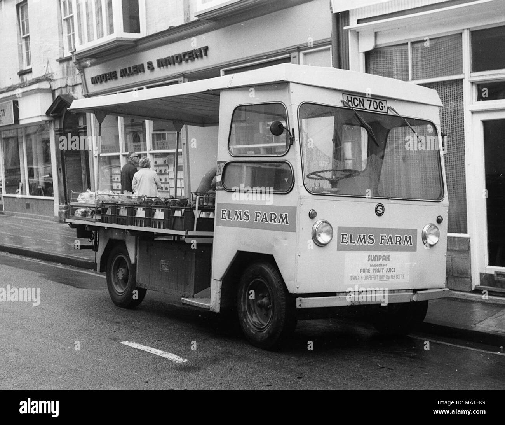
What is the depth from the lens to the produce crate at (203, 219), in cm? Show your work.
Edge pixels: (203, 210), (203, 231)
Physical size across the line of sight ~ 22.3 cm
Size in pixels = 231 - 210 = 21 px
Focal length ~ 660 px
Depth = focal length * physical size / size in pixels = 660 * 22.3 / 21 = 700.9 cm
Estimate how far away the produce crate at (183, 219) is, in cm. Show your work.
Edge pixels: (186, 207), (186, 231)
Physical size across the line of sight ~ 25.1 cm
Size in pixels = 231 - 207 = 24 px
Depth = focal length * physical size / size in pixels = 660 * 25.1 / 24 = 690.2 cm
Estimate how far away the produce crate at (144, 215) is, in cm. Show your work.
Edge pixels: (145, 206), (144, 227)
Physical size across the line of sight ~ 24.4 cm
Size in pixels = sqrt((145 - 144)**2 + (227 - 206)**2) = 21 px
Depth = focal length * physical size / size in pixels = 660 * 24.4 / 21 = 766.9 cm
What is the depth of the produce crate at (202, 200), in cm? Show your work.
Edge pixels: (190, 201), (215, 201)
Physical size across the line of sight ~ 27.0 cm
Size in pixels = 215 - 190 = 25 px
Depth = focal length * physical size / size in pixels = 660 * 27.0 / 25 = 712.8 cm
